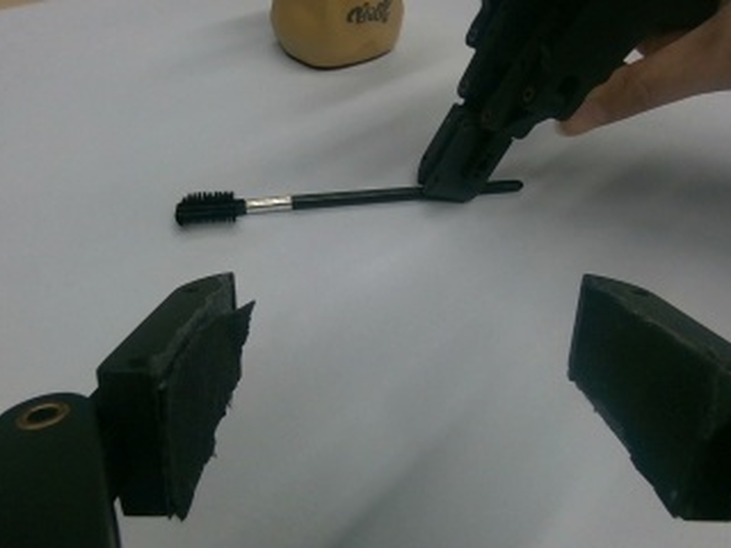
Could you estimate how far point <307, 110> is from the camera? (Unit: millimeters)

That's 280 mm.

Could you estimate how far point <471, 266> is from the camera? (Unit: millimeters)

That's 212 mm.

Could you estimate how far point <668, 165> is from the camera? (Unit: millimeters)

That's 277 mm.

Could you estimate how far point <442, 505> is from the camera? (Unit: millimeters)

That's 147 mm.

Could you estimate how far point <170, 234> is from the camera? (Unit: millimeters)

That's 210 mm.

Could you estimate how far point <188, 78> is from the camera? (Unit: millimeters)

That's 291 mm.

